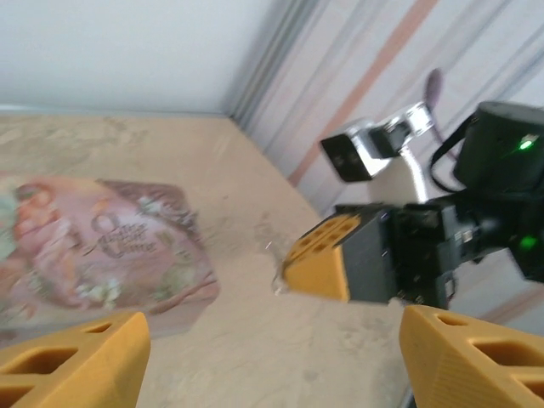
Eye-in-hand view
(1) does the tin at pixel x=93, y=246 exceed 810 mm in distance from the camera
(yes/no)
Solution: no
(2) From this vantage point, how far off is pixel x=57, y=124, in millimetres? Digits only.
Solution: 553
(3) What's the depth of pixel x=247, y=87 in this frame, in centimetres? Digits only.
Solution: 91.3
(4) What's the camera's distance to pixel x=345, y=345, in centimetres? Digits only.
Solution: 53.2
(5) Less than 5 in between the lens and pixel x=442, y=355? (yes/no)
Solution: yes
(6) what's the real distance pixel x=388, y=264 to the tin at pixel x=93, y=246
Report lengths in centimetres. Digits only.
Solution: 28.4
